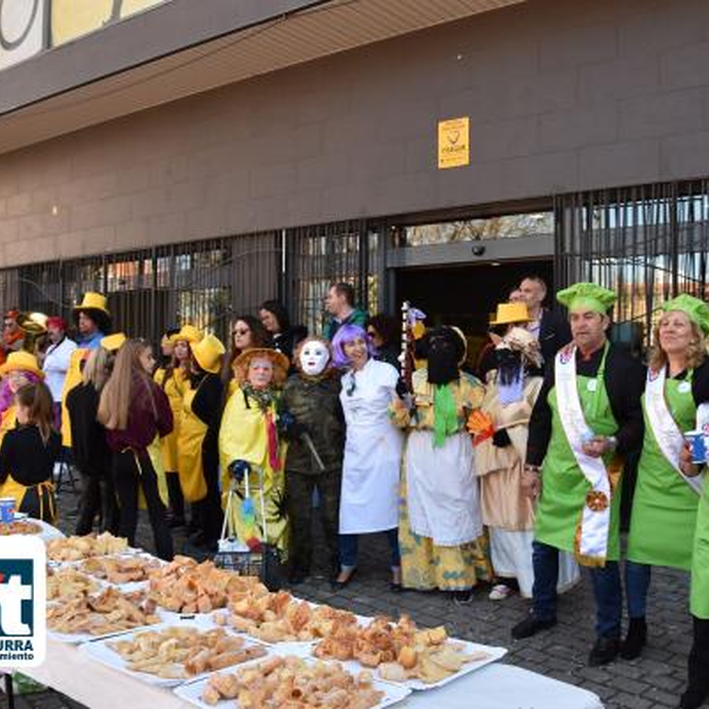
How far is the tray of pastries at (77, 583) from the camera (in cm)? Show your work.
Edges: (47, 590), (102, 585)
Physical size ≈ 20.9 cm
Size in pixels = √((102 − 47)² + (590 − 585)²) = 55 px
Focal length ≈ 890 px
Depth = focal length × physical size ÷ size in pixels = 890 × 20.9 ÷ 55 = 338.2 cm
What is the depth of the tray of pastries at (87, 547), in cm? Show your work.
Edges: (46, 551), (128, 545)
Physical size ≈ 36.4 cm
Size in pixels = √((128 − 46)² + (551 − 545)²) = 82 px
Depth = focal length × physical size ÷ size in pixels = 890 × 36.4 ÷ 82 = 395.1 cm
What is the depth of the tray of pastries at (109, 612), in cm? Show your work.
Edges: (48, 627), (154, 601)
Physical size ≈ 37.0 cm
Size in pixels = √((154 − 48)² + (627 − 601)²) = 109 px
Depth = focal length × physical size ÷ size in pixels = 890 × 37.0 ÷ 109 = 302.1 cm
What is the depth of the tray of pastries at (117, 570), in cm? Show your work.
Edges: (83, 570), (165, 563)
Physical size ≈ 33.7 cm
Size in pixels = √((165 − 83)² + (570 − 563)²) = 82 px
Depth = focal length × physical size ÷ size in pixels = 890 × 33.7 ÷ 82 = 365.8 cm
